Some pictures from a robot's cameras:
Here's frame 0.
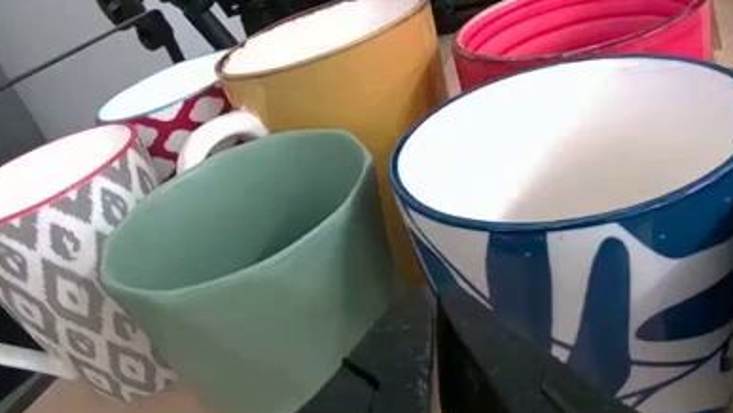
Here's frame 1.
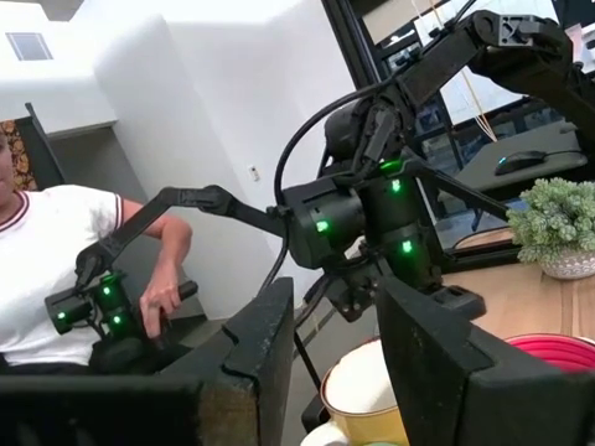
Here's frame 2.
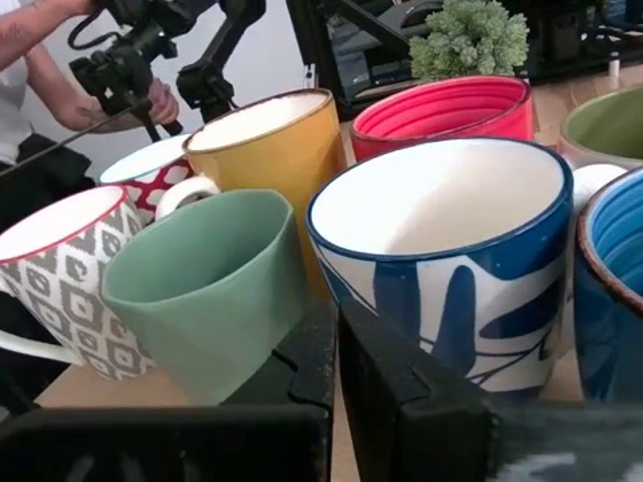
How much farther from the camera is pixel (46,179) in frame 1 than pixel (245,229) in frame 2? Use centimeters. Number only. 136.8
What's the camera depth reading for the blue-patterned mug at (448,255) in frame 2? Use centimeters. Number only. 11.4
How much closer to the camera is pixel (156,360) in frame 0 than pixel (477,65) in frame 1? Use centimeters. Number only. 21.2
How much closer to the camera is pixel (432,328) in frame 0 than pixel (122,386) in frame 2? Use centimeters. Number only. 17.6
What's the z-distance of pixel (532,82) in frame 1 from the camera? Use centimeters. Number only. 47.8
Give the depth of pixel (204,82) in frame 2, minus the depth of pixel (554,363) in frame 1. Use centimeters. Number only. 56.0
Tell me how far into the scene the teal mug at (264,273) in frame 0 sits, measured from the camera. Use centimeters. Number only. 15.1
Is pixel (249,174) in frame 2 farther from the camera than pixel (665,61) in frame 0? yes
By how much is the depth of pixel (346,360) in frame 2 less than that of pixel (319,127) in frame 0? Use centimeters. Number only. 13.4
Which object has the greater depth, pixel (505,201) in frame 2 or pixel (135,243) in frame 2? pixel (135,243) in frame 2
